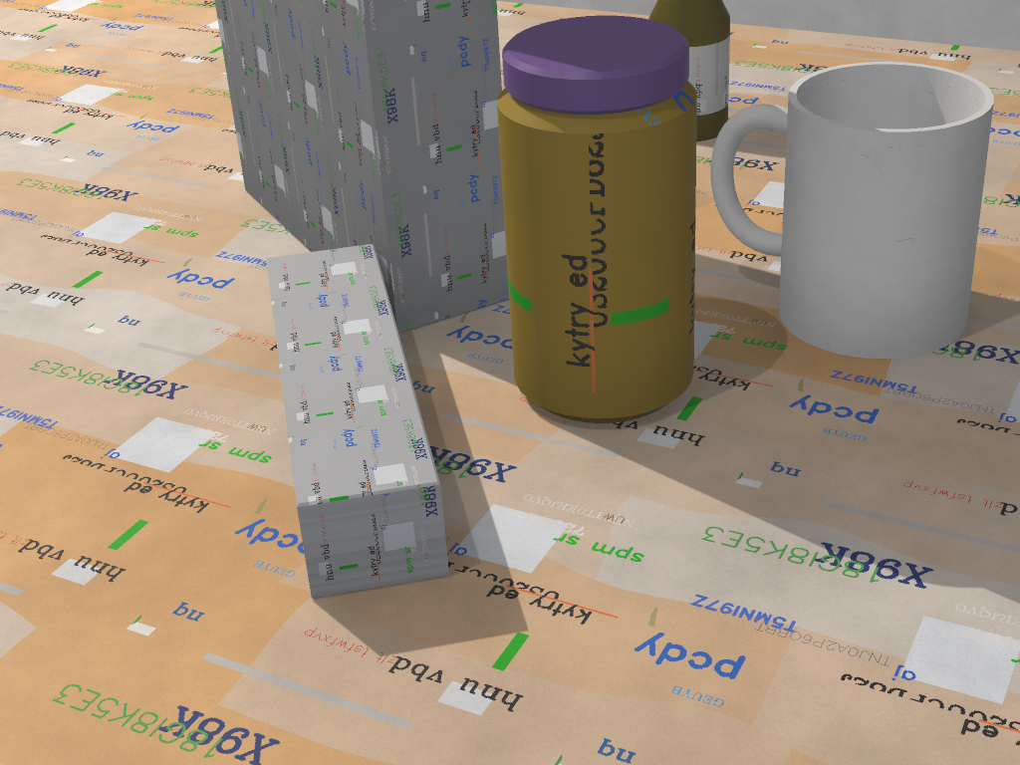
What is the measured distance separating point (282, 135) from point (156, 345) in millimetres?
123

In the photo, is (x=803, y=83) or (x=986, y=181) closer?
(x=803, y=83)

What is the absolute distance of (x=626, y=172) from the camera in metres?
0.500

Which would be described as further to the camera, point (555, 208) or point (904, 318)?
point (904, 318)

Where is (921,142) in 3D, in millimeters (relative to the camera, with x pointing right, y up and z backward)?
(153, 89, -541)

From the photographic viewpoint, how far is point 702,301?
0.639 metres

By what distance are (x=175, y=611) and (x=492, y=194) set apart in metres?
0.235

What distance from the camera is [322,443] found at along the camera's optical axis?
48.8cm

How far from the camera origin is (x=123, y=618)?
47.5cm

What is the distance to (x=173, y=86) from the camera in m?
0.923

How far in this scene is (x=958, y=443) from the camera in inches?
21.04

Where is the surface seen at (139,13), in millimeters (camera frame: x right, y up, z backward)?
(-270, 269, -1065)

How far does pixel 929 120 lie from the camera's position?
1.987ft

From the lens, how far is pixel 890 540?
0.488 metres

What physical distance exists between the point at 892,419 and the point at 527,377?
139mm

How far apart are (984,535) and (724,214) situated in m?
0.202

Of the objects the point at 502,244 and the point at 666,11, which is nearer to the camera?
the point at 502,244
